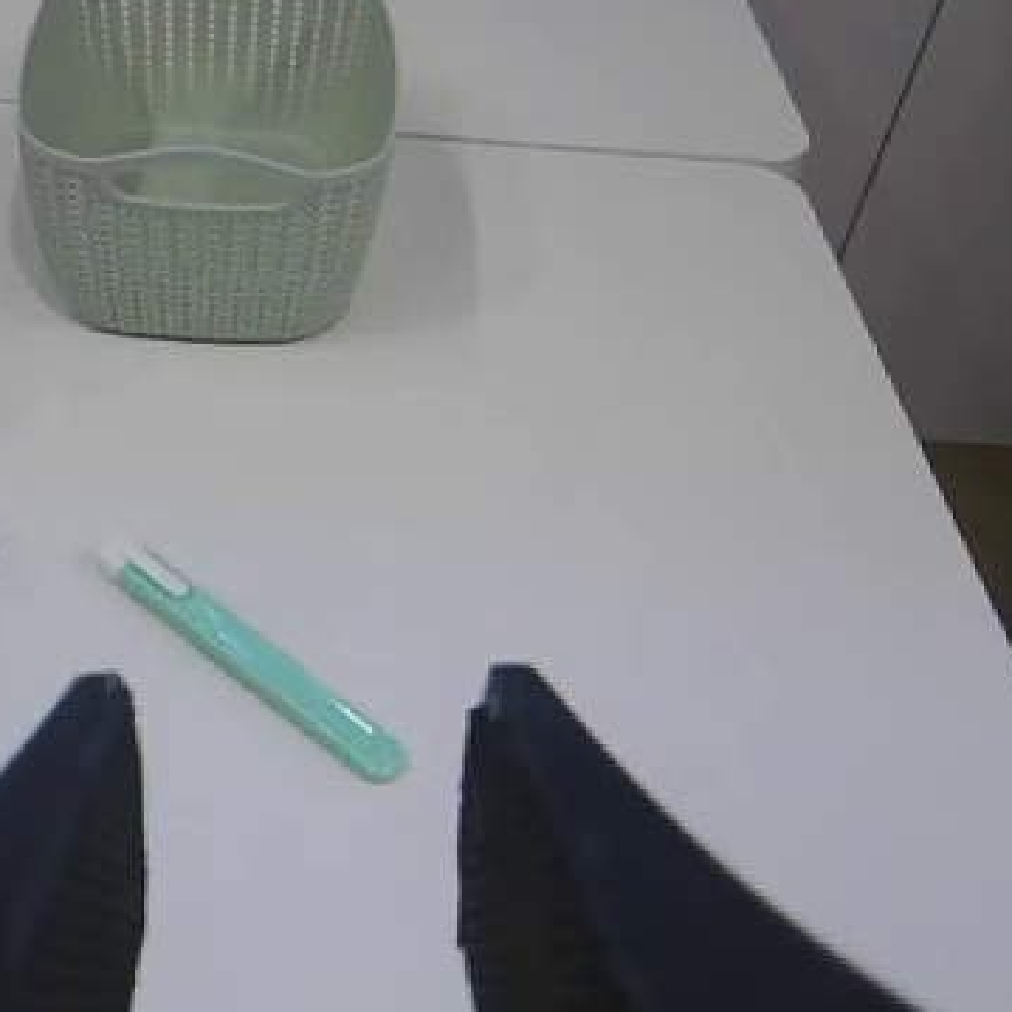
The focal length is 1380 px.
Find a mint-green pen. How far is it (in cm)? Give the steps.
Location: (150, 584)
Endpoints: (108, 548), (399, 774)
Size in pixels = sqrt((399 - 108)^2 + (774 - 548)^2) = 368 px
True size: about 12.7 cm
Depth = focal length * true size / size in pixels = 1380 * 12.7 / 368 = 47.6 cm
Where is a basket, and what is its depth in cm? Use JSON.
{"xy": [207, 119], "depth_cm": 71.8}
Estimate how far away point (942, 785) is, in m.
0.44
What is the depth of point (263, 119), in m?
0.72
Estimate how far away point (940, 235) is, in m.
1.49
